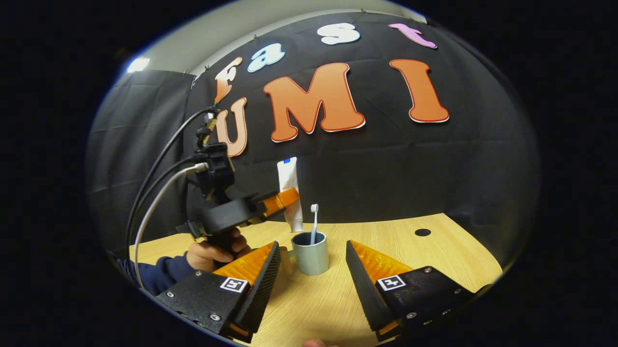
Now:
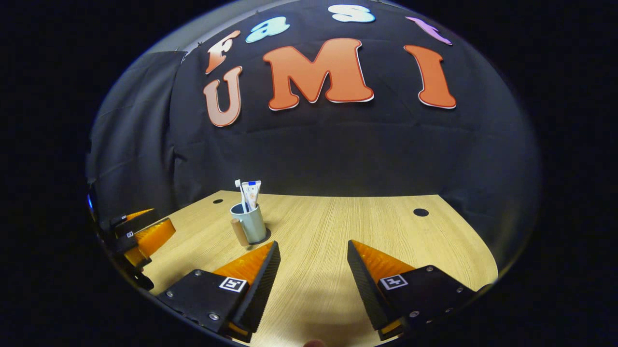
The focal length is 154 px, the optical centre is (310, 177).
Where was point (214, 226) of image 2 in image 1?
hidden
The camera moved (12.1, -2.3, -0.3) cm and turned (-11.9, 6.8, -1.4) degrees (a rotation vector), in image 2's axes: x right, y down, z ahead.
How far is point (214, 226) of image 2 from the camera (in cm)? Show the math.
Same point in image 1: hidden, so can't triangulate
Depth by eye ≈ 43.3 cm
